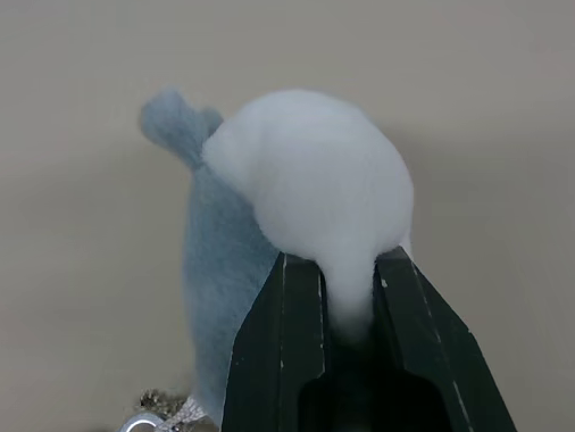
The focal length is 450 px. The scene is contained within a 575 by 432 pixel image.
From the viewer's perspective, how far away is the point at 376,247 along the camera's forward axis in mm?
74

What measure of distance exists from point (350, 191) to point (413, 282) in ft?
0.06

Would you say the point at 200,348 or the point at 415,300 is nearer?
the point at 415,300

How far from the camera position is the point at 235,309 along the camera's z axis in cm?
9.5

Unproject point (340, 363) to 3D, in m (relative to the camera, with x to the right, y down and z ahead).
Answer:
(0.008, 0.024, 0.072)

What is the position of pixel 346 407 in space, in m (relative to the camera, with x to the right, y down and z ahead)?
(0.009, 0.031, 0.073)

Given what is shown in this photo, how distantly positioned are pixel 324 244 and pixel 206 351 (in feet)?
0.16

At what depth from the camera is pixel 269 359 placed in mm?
61

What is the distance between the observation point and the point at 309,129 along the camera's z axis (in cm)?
8.2

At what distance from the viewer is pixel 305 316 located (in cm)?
6.4

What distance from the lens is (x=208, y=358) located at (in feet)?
0.35

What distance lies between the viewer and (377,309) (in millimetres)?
68

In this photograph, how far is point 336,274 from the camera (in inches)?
2.81

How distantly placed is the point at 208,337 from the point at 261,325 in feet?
0.14

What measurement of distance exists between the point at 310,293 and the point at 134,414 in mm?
90

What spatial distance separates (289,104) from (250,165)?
1.6 cm

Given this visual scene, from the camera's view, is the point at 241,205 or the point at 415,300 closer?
the point at 415,300

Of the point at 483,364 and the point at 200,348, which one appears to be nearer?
the point at 483,364

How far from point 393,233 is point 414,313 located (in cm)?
1.6

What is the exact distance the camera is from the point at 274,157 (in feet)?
0.27

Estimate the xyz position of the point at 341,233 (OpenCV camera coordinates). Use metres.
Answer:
(0.009, 0.003, 0.073)
